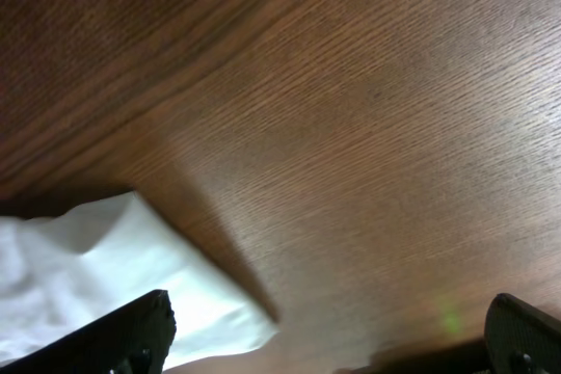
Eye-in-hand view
In order to align with the white cloth located at (86, 259), should the arm translate left or right? Reply in plain English. -> Horizontally, the white cloth located at (86, 259) is offset from the gripper to the left.
How far does the arm still need to advance before the fingertips are even with the white cloth located at (86, 259)? Reply in plain English. -> Projected onto the approach axis, the distance from the fingertips to the white cloth located at (86, 259) comes to 13.3 cm.
